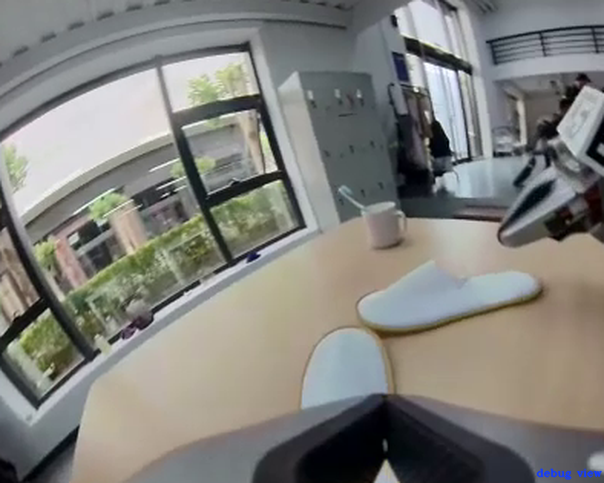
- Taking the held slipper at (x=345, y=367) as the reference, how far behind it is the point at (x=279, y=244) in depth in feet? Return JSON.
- {"answer_ft": 7.3}
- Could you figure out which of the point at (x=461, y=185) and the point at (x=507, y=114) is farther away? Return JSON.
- {"answer": "point at (x=507, y=114)"}
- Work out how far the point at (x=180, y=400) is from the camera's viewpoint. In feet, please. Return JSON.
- {"answer_ft": 1.0}
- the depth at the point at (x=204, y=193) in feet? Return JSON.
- {"answer_ft": 7.4}
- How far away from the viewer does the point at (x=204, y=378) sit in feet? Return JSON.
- {"answer_ft": 1.1}
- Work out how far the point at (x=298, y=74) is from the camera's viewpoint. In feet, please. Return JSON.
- {"answer_ft": 6.0}
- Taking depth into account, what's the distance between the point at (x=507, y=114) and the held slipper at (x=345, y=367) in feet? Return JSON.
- {"answer_ft": 25.4}
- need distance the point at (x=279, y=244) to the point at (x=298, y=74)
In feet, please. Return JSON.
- {"answer_ft": 5.1}
